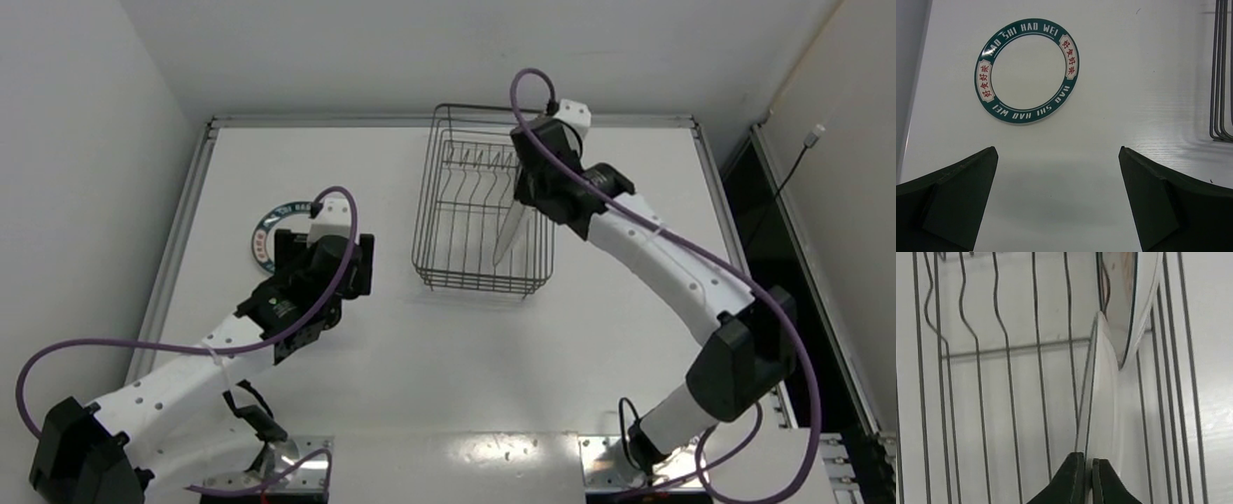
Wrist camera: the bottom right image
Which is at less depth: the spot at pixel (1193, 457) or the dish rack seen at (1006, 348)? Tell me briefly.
Looks like the spot at pixel (1193, 457).
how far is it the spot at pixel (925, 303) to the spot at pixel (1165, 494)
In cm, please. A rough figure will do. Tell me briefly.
~31 cm
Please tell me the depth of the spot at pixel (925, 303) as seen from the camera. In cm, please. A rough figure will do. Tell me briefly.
42 cm from the camera.
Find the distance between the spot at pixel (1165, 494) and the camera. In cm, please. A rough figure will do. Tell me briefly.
Around 34 cm.
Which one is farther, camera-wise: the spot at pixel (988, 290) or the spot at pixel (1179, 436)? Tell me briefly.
That's the spot at pixel (988, 290).
